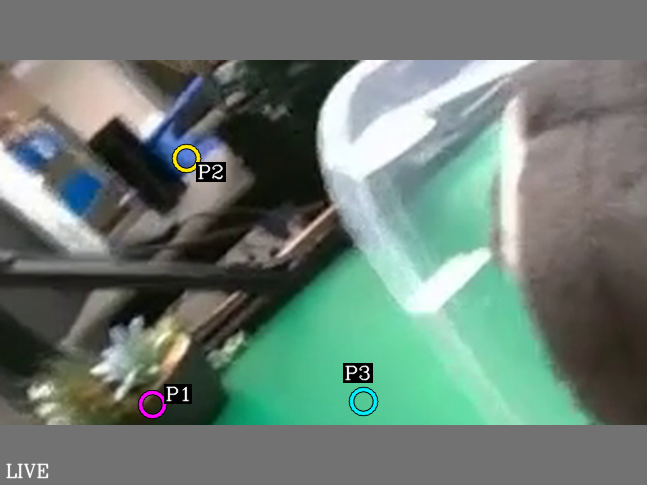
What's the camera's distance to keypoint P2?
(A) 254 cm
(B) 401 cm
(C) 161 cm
C
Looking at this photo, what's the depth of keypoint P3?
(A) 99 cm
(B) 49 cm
B
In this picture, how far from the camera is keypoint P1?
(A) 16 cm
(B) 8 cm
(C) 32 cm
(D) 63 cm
D
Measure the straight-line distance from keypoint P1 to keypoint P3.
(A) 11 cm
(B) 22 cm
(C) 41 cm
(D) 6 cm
B
